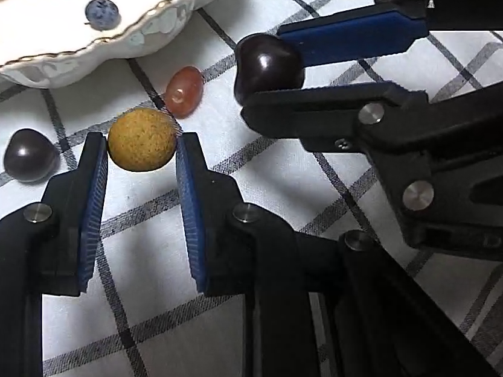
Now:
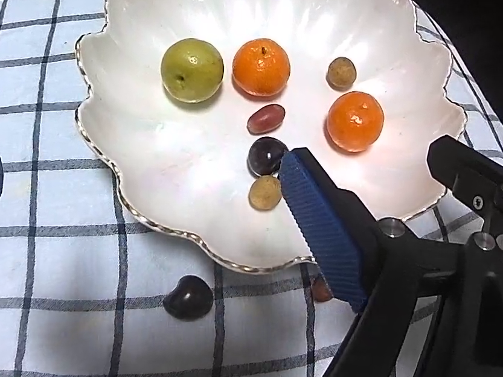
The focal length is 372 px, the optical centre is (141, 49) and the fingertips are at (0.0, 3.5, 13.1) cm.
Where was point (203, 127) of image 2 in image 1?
[11, 6]
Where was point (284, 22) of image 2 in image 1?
out of view
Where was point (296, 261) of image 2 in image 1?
[100, 43]
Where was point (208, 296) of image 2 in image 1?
[49, 148]
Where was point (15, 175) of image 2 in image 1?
out of view
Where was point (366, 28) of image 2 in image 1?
out of view
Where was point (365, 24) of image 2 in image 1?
out of view
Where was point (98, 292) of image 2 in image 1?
out of view
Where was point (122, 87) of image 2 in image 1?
out of view
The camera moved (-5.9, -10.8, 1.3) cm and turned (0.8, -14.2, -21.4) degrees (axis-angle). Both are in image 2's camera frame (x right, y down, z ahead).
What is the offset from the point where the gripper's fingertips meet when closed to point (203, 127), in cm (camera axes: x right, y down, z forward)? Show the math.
In image 1: (11, 6)
Lens distortion: small
With the camera's turn undone = (11, 6) rotated by (-0.8, 14.2, 21.4) degrees = (128, -13)
Shift in y = -13 - 127 = -140 px
Pixels from centre = -13 - 49 = -62 px
Depth = (focal length × move down - pixels from centre × move ahead) / shift = (372 × (-10.8) - (-62) × 1.3) / (-140) = (-4017.6 - (-80.6)) / (-140) = -3937 / (-140) = 28.1 cm
Right of the camera ≈ 4.8 cm
Down from the camera ≈ 6.0 cm
From the fingertips = (right, down, depth) - fingertips = (4.8, 6.0, 28.1) - (0.0, 3.5, 13.1) = (4.8, 2.5, 15.0) cm
Is that point where the fingertips would close? no
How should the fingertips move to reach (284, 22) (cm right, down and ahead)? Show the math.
In image 1: out of view, so can't triangulate
Depth by eye ≈ 33.3 cm
Right of the camera ≈ 13.4 cm
Down from the camera ≈ -2.6 cm
From the fingertips = (right, down, depth) - fingertips = (13.4, -2.6, 33.3) - (0.0, 3.5, 13.1) = (13.4, -6.1, 20.2) cm
Is that point where the fingertips would close? no
